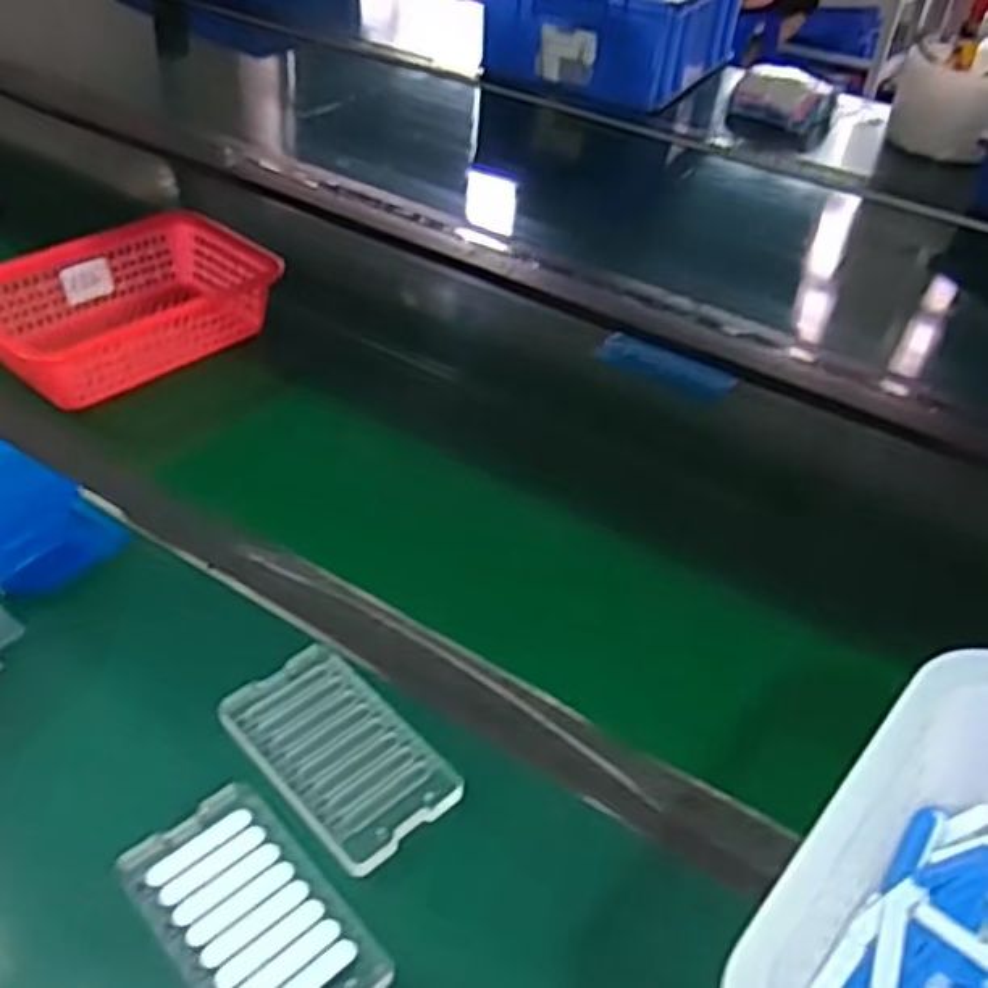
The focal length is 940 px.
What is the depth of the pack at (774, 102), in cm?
137.6
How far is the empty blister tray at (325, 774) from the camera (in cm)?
48.6
